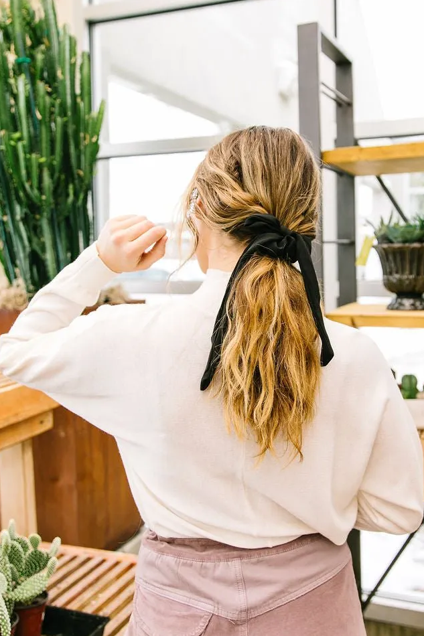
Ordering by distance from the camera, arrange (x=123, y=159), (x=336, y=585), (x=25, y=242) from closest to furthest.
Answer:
(x=336, y=585) → (x=25, y=242) → (x=123, y=159)

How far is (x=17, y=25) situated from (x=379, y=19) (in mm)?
1298

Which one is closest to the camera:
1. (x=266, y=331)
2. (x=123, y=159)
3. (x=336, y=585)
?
(x=266, y=331)

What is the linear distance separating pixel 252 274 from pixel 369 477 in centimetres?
39

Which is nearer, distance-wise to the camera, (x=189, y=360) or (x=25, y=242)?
(x=189, y=360)

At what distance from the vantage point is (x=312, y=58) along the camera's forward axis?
1681 millimetres

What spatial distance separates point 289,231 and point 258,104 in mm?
1820

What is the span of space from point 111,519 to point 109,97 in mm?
1771

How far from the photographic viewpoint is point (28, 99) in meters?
2.21

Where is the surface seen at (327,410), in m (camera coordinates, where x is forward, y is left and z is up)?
(0.96, -0.17, -0.13)

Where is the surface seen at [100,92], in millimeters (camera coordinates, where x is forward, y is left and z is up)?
(2923, 497, 1013)

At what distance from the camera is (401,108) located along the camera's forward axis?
7.61ft

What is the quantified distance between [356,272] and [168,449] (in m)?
1.37

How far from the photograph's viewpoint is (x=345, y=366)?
37.6 inches

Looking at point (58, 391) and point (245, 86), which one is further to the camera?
point (245, 86)

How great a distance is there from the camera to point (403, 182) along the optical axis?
7.53ft

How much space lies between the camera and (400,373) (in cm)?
243

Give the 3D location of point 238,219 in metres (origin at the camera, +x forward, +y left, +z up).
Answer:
(0.93, -0.04, 0.14)

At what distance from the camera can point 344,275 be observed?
210 centimetres

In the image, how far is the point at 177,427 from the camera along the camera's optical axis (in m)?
0.95

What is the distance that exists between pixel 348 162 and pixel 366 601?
1269 millimetres

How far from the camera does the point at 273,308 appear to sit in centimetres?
90
